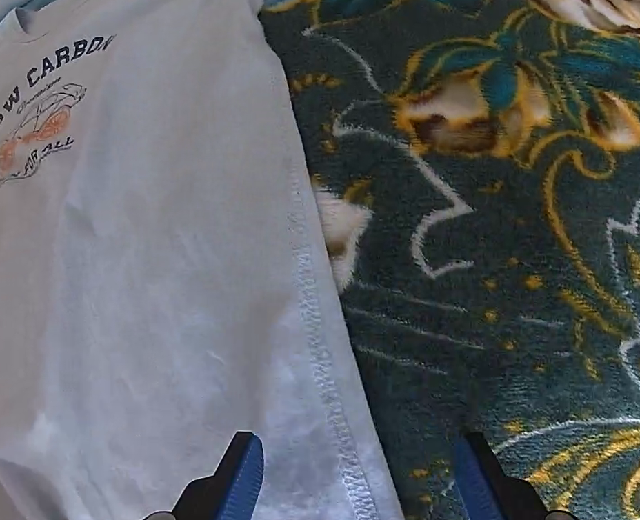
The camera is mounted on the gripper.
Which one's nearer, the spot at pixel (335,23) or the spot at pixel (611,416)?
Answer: The spot at pixel (611,416).
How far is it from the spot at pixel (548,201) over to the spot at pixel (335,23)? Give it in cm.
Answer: Around 12.6 cm.
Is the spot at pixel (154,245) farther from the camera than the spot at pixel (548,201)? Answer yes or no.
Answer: Yes.
